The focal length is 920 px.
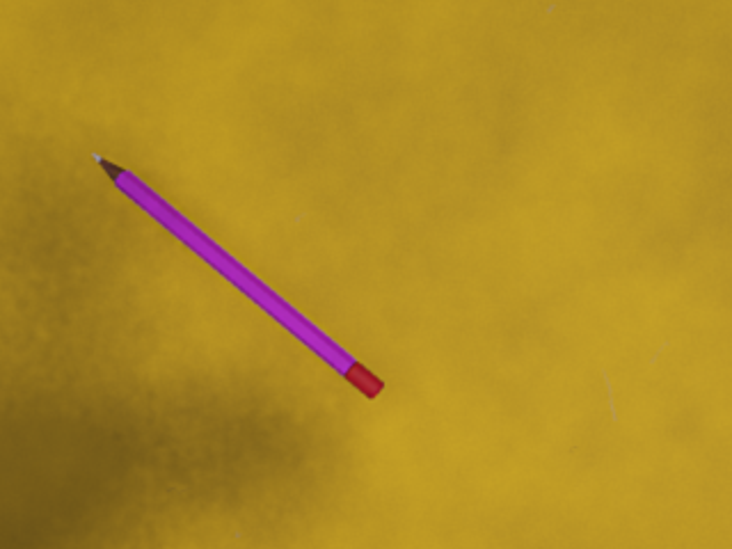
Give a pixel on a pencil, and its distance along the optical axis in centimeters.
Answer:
[243,280], 33.5 centimeters

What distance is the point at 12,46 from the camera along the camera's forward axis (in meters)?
0.360

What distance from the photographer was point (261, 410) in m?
0.340

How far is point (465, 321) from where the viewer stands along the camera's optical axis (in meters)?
0.329

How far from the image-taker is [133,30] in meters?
0.353

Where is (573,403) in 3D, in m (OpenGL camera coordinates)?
(0.074, -0.046, -0.322)

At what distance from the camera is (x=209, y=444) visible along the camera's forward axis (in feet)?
1.125

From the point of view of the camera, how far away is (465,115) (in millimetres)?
332

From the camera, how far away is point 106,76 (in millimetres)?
354

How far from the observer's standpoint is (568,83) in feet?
1.072

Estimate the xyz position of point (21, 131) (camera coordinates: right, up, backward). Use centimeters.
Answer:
(-13.1, 5.4, -35.9)
